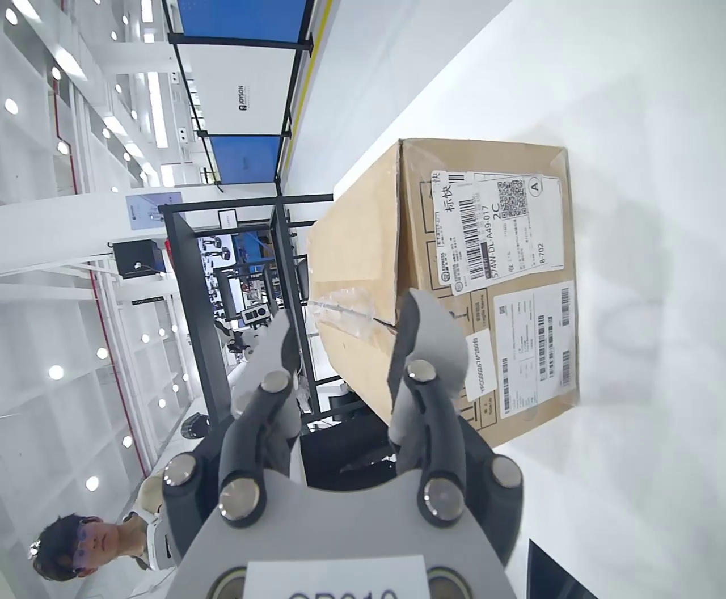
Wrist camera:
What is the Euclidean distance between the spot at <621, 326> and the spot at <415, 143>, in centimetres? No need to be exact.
around 22 cm
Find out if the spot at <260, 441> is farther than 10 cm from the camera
no
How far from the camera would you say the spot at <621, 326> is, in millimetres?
around 206 mm
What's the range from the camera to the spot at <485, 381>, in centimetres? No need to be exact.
around 21 cm
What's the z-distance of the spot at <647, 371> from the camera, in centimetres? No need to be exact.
around 19 cm
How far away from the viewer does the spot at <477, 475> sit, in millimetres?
around 65 mm
